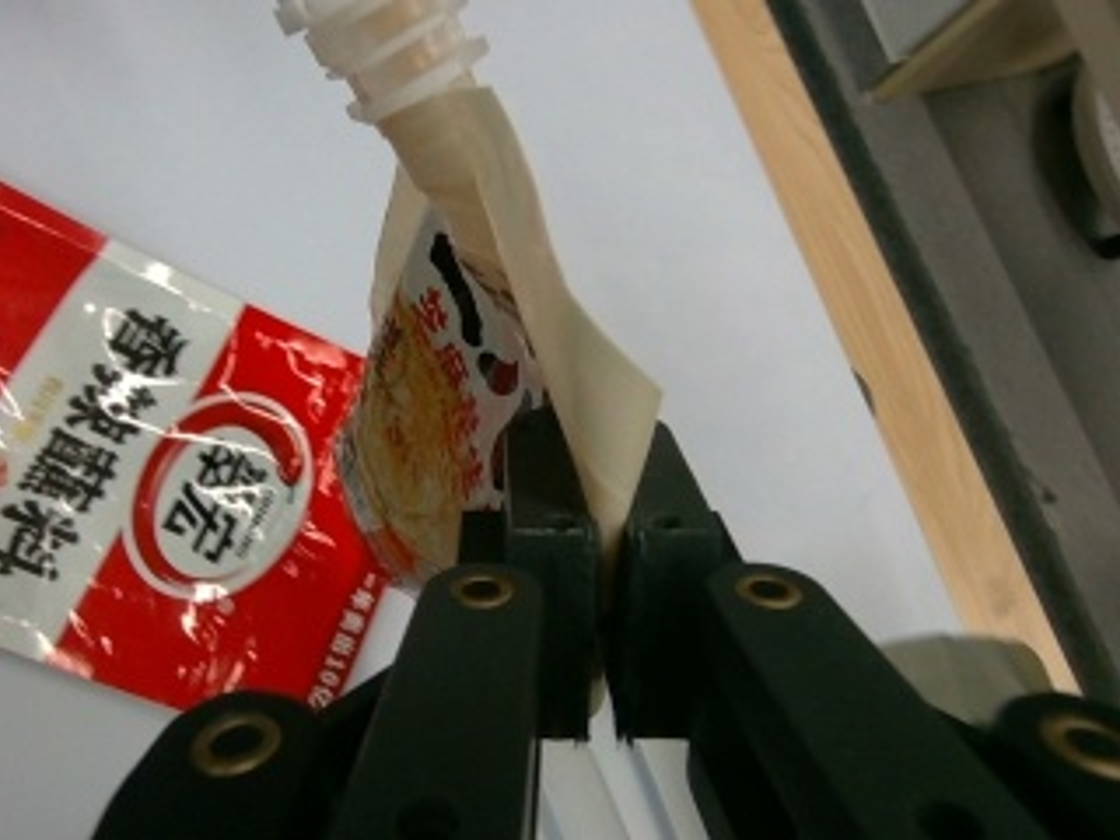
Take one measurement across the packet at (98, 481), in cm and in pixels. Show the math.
Real span ≈ 15.5 cm
Opposite edges: (15, 653), (196, 282)
Span in the image = sqrt((196 - 15)^2 + (653 - 282)^2) = 413 px
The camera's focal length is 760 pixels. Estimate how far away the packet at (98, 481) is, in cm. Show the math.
Distance = focal length * real span / span in the image = 760 * 15.5 / 413 = 28.5 cm
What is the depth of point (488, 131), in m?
0.081
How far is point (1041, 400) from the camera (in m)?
1.415
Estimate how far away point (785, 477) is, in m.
0.405
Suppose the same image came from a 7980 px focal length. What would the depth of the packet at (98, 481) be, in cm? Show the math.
Distance = focal length * real span / span in the image = 7980 * 15.5 / 413 = 299.5 cm
